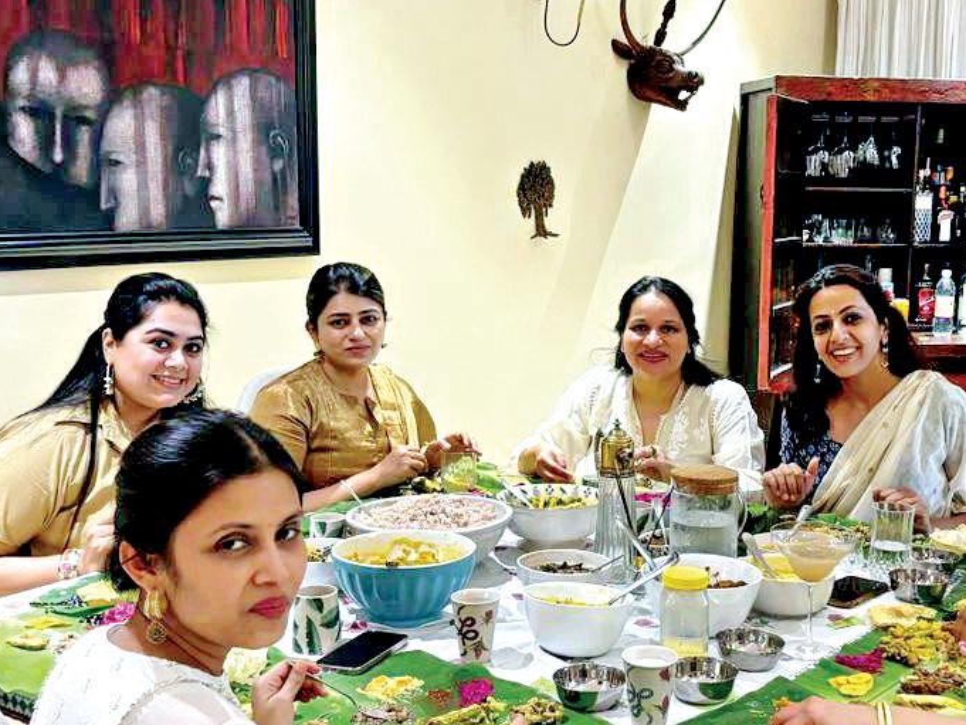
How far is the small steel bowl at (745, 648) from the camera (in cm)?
181.7
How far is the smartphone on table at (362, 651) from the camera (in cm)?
182.8
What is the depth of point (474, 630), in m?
1.803
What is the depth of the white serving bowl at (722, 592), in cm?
190.5
